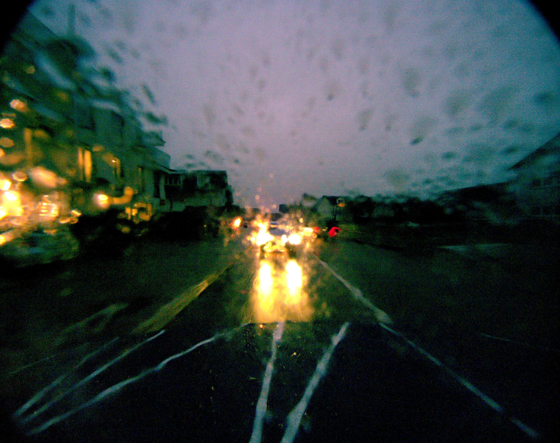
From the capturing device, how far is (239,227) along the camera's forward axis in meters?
29.4

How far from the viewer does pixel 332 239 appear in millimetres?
13828

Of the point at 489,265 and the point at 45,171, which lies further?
the point at 45,171

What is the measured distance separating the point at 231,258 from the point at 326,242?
26.7 feet

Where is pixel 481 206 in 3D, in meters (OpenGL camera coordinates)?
(30.21, 2.58, -29.65)

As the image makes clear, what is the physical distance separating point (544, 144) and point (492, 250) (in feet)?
66.9

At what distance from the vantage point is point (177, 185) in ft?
101

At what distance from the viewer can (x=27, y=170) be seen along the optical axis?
884 cm

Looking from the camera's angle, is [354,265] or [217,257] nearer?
[354,265]

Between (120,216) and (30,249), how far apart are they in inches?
441

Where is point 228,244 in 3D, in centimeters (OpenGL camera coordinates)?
(-379, -148, -1426)

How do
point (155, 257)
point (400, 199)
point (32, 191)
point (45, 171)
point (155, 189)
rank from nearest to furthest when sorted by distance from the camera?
1. point (155, 257)
2. point (32, 191)
3. point (45, 171)
4. point (155, 189)
5. point (400, 199)

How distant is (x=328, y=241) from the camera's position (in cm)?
1371

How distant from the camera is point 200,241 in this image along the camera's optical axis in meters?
14.7

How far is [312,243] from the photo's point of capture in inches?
580

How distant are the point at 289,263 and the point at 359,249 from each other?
4.98m

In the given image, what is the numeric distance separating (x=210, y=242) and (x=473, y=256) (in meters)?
14.3

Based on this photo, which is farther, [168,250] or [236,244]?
[236,244]

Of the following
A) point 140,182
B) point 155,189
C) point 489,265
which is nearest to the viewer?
point 489,265

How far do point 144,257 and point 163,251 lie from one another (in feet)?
6.21

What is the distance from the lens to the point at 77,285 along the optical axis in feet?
15.7

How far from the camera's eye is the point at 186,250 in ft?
34.4

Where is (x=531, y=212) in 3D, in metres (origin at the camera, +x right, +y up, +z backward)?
(25.04, 1.15, -19.66)
